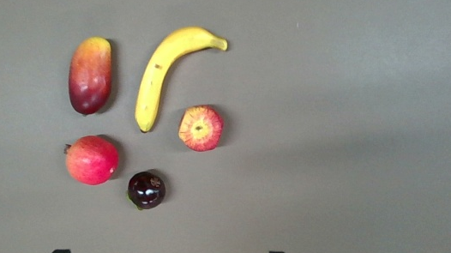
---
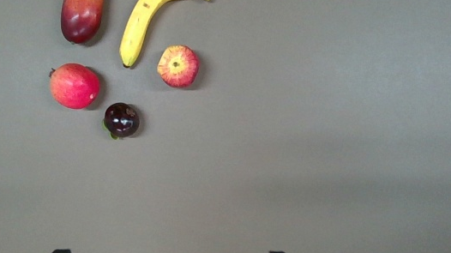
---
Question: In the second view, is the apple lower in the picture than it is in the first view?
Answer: No.

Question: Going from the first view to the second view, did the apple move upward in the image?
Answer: Yes.

